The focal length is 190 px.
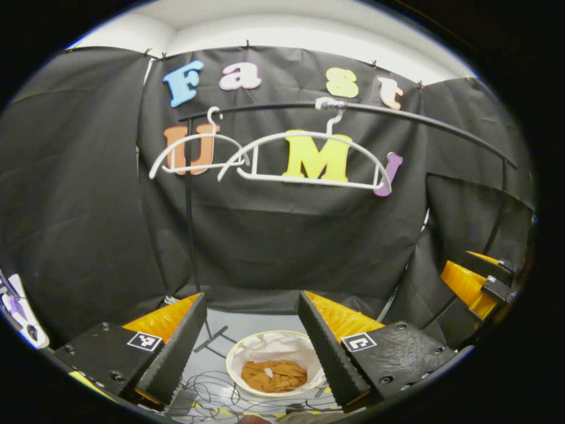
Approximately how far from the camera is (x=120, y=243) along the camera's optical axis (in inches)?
27.31

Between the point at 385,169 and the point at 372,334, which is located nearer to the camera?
the point at 372,334

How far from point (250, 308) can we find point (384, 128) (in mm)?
1475

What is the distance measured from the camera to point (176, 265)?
1013 millimetres

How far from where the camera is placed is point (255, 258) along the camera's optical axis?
39.50 inches

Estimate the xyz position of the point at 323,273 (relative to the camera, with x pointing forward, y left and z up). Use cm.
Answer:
(105.9, -25.4, -41.3)

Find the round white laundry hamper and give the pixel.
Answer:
[245, 352]

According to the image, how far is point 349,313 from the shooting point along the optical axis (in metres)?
0.107

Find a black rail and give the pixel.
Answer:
(412, 117)

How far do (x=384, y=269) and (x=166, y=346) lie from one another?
49.85 inches

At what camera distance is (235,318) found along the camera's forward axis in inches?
40.77

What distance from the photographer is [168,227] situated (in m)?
0.939

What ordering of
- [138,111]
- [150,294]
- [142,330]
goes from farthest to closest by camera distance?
[150,294] → [138,111] → [142,330]

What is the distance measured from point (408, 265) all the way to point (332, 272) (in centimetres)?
53.2

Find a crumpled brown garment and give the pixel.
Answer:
[273,376]

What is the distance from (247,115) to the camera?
30.41 inches

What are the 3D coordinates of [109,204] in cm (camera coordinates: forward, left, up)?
(61.6, 82.0, 4.8)

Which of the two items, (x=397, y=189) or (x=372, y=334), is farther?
(x=397, y=189)

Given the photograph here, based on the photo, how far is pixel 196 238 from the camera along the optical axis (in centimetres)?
95.1

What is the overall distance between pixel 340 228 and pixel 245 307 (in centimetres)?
86.1
